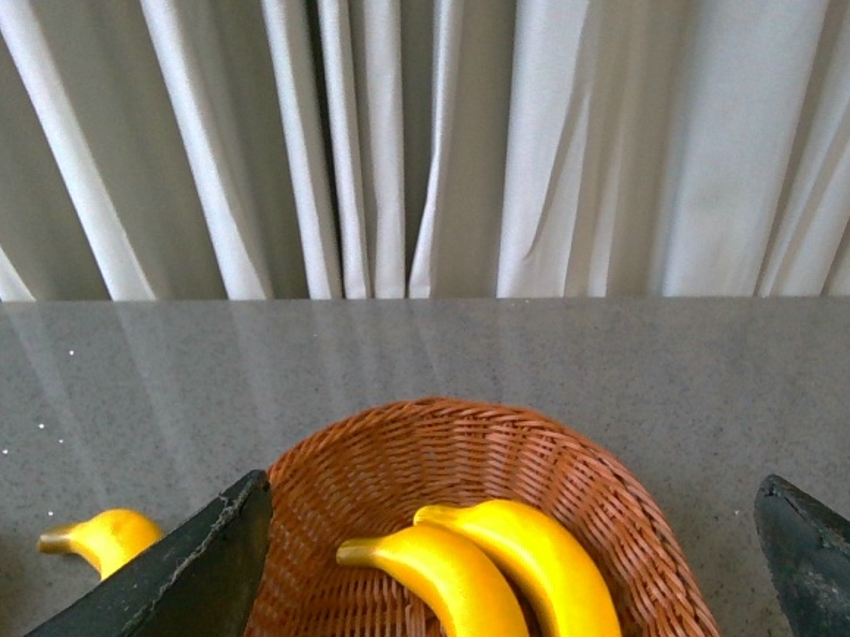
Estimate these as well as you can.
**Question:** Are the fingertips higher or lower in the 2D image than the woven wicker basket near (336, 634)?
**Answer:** higher

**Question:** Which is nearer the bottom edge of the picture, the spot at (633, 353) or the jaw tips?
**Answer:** the jaw tips

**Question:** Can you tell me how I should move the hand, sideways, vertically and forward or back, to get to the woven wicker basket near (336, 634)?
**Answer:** 3.1 inches to the left, 8.6 inches down and 4.8 inches forward

